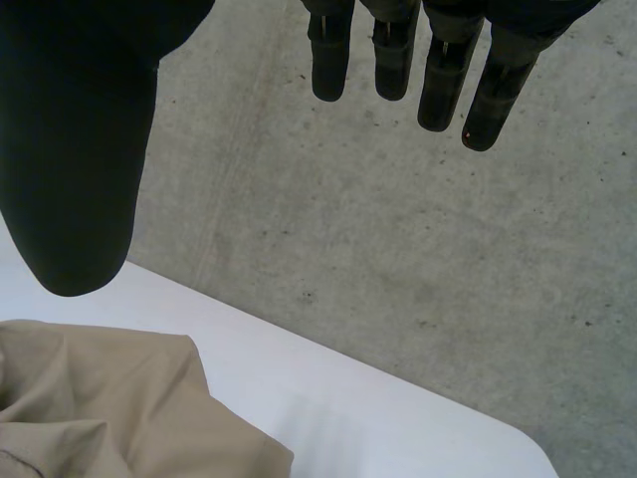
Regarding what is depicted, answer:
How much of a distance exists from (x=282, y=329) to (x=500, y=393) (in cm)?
38.8

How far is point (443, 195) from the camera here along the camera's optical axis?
2.075 ft

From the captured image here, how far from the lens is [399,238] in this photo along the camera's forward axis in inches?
25.80

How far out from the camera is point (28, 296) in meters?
0.566

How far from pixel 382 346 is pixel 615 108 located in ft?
1.677

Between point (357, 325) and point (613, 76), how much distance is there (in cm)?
54.3

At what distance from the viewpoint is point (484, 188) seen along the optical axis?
2.030 feet

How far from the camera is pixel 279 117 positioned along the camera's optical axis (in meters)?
0.668

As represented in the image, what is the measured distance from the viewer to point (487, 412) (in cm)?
66.4

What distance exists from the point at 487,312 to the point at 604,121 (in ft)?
1.098

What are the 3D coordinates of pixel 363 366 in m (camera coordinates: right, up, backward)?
(0.084, -0.227, -0.679)

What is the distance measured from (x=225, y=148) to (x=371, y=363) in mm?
459

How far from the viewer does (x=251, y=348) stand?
624 mm

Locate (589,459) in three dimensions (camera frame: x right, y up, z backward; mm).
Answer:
(453, -369, -641)

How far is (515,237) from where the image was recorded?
61.9cm

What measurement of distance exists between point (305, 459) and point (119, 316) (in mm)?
340

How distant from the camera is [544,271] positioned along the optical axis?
2.025 feet

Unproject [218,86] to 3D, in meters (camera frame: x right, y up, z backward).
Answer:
(-0.168, 0.261, -0.682)
